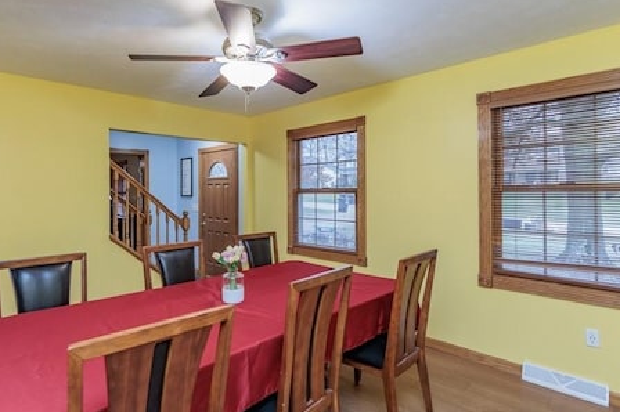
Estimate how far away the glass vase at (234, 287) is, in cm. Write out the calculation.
Edge pixels: (233, 271), (232, 304)
Actual span ≈ 17.9 cm
Span in the image = √((233 − 232)² + (304 − 271)²) = 33 px
Focal length ≈ 390 px
Depth = focal length × actual span / span in the image = 390 × 17.9 / 33 = 211.5 cm
